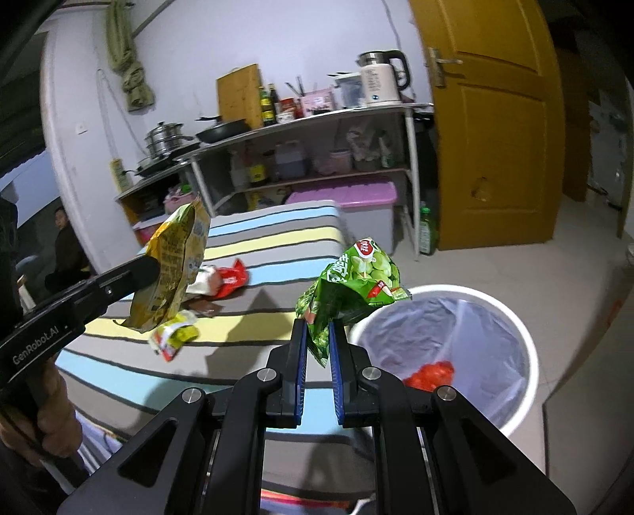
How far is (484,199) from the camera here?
3.070 ft

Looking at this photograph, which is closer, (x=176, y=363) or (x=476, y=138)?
(x=176, y=363)

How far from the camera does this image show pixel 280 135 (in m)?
1.234

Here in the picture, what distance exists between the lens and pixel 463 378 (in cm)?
31.0

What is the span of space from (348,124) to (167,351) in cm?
136.4

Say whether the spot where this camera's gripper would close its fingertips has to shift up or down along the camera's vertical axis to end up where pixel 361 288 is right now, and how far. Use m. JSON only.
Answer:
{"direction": "up", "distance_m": 0.026}

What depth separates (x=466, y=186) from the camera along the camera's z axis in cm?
92.5

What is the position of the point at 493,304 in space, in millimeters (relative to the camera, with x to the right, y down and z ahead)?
(244, 53, 266)

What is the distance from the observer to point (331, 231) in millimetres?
437

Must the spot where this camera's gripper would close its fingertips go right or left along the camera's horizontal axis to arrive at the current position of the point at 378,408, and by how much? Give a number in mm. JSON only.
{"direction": "right", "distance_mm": 19}

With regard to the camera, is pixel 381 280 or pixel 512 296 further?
pixel 512 296

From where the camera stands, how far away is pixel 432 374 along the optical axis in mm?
329

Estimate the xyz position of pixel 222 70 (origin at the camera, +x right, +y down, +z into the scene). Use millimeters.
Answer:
(-586, -1238, 1086)

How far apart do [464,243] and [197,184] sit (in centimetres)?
140.0

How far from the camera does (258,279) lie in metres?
0.357

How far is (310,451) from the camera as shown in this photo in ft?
0.494

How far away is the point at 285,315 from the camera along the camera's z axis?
28.5 cm

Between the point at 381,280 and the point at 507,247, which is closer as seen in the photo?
the point at 381,280

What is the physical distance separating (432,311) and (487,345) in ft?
0.346

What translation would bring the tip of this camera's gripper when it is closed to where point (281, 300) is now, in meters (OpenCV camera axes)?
(-0.045, 0.007, 0.180)

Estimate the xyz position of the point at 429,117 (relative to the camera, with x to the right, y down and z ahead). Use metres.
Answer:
(0.616, -0.798, 1.031)

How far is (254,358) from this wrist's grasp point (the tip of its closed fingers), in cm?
14.2

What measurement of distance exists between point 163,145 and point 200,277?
1.289 m

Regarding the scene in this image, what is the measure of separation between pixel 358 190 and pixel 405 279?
48.1 centimetres

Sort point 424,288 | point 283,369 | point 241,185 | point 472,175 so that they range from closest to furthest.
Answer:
1. point 283,369
2. point 424,288
3. point 472,175
4. point 241,185

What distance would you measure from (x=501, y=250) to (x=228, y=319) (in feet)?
4.410

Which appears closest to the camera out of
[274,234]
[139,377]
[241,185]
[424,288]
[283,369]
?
[283,369]
